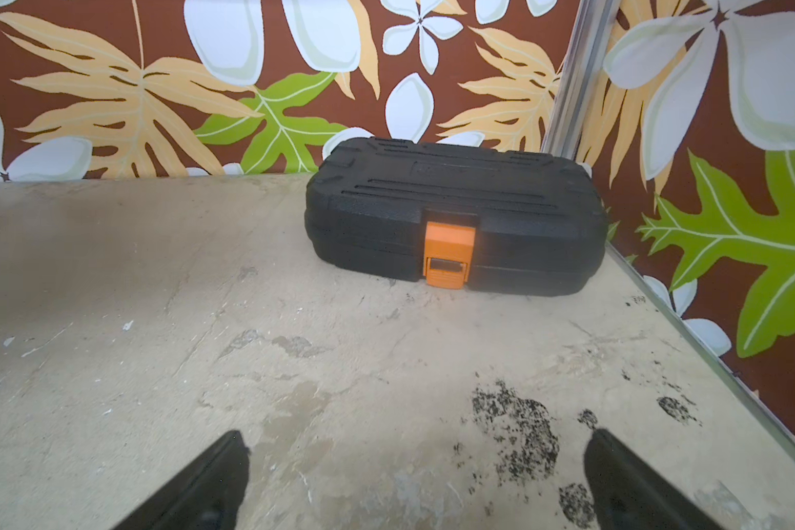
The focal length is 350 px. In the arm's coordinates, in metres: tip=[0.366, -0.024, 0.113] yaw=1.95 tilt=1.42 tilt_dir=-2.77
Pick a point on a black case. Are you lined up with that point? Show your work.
Black case: pixel (457, 213)
Going straight down, the gripper lands: below the picture
Error right in the picture ~ 0.031 m
Error up in the picture ~ 0.177 m
Picture right, in the arm's axes = (cos(yaw), sin(yaw)) = (cos(1.95), sin(1.95)) = (-0.370, 0.929)
Picture up, in the arm's axes = (-sin(yaw), cos(yaw)) = (-0.929, -0.370)
Move = error right * picture right + error up * picture up = 0.031 * (-0.370, 0.929) + 0.177 * (-0.929, -0.370) = (-0.176, -0.037) m
Goal = tip + move = (0.366, -0.024) + (-0.176, -0.037) = (0.190, -0.061) m
Length of the move = sqrt((-0.176)**2 + (-0.037)**2) = 0.180 m
Lined up (within 0.02 m)? 0.180 >= 0.02, so no
